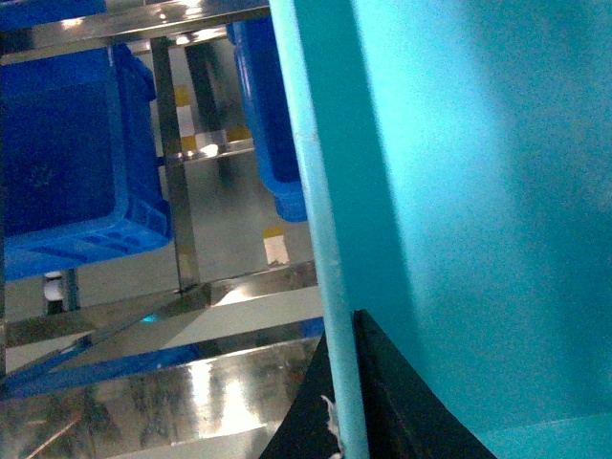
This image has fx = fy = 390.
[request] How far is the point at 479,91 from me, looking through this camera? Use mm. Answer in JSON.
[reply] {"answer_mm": 171}
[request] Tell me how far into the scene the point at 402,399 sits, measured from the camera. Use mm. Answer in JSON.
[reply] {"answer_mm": 69}
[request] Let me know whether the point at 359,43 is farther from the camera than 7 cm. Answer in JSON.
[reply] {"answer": true}
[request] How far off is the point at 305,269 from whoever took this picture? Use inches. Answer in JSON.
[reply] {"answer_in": 23.1}
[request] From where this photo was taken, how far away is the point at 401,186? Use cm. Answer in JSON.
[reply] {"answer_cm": 16.4}
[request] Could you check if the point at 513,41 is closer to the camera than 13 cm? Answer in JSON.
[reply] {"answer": false}
